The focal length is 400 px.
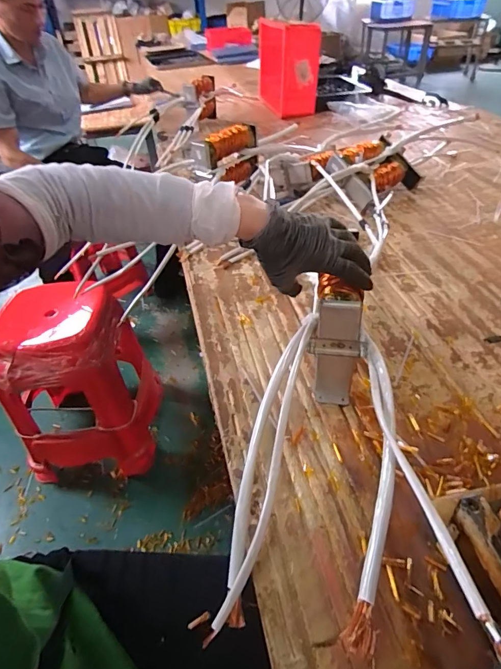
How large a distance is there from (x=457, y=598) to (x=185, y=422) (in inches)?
44.22

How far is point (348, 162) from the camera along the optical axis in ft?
3.053

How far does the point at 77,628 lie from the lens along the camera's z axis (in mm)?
412

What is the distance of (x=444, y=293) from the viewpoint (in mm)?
703

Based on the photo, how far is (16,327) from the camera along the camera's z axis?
1025mm

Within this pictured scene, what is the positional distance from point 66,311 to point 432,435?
3.100ft

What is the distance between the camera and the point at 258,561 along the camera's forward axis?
0.404 metres

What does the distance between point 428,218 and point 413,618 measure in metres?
0.794

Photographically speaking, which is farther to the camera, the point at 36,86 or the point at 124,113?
the point at 124,113

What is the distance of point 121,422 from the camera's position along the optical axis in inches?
44.85

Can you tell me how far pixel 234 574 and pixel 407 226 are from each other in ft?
2.513

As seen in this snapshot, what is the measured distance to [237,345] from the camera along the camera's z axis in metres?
0.640

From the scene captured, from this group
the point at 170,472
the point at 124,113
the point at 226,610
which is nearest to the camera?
the point at 226,610

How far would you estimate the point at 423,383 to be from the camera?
557 mm

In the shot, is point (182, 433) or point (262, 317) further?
point (182, 433)

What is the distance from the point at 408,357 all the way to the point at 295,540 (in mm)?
316

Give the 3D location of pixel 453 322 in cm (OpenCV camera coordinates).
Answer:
(32.6, -2.0, 64.6)

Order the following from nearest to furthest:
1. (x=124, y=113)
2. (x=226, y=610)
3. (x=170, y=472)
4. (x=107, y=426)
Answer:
(x=226, y=610) < (x=107, y=426) < (x=170, y=472) < (x=124, y=113)

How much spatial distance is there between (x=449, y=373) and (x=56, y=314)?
3.096ft

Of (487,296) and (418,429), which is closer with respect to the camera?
(418,429)

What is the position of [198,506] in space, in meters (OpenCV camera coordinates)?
(-0.154, 0.509, 1.214)

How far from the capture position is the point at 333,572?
394mm

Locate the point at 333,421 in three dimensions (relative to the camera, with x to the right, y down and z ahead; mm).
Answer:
(107, 112, 524)
